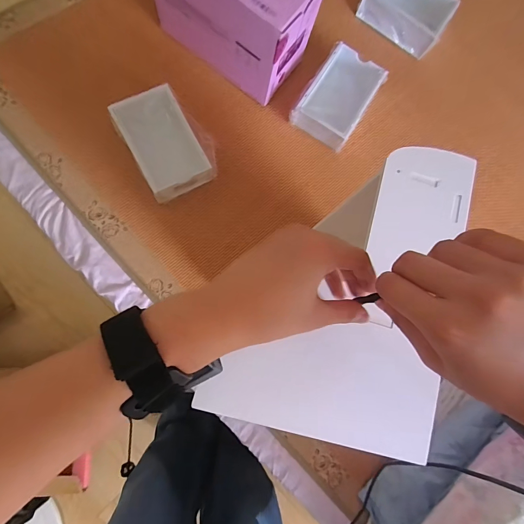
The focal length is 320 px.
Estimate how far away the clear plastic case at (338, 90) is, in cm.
68.3
